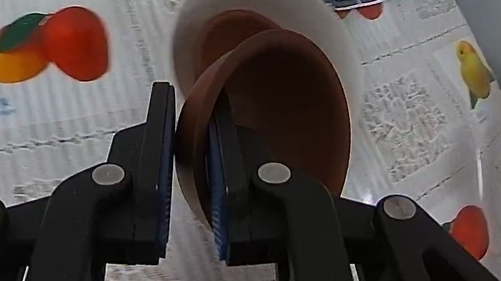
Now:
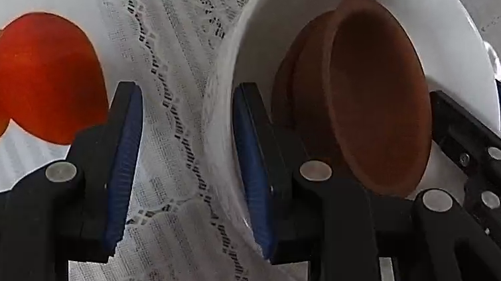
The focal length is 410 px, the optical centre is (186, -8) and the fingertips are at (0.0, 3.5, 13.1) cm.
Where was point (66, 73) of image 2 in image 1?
[89, 41]
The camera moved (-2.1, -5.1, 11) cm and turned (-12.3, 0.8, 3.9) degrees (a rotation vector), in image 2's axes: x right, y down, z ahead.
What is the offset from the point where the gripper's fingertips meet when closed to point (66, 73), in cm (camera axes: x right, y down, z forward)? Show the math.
Same point in image 1: (89, 41)
Lens distortion: small
Corrected for the turn = (89, 41) rotated by (12.3, -0.8, -3.9) degrees = (84, -41)
Parallax in y = -41 - 73 = -114 px
Pixels from centre = -41 - (-8) = -33 px
Depth = (focal length × move down - pixels from centre × move ahead) / parallax = (410 × (-5.1) - (-33) × 11) / (-114) = (-2091 - (-363)) / (-114) = -1728 / (-114) = 15.2 cm
Right of the camera ≈ -4.7 cm
Down from the camera ≈ 3.2 cm
From the fingertips = (right, down, depth) - fingertips = (-4.7, 3.2, 15.2) - (0.0, 3.5, 13.1) = (-4.7, -0.3, 2.1) cm
Between the fingers? no
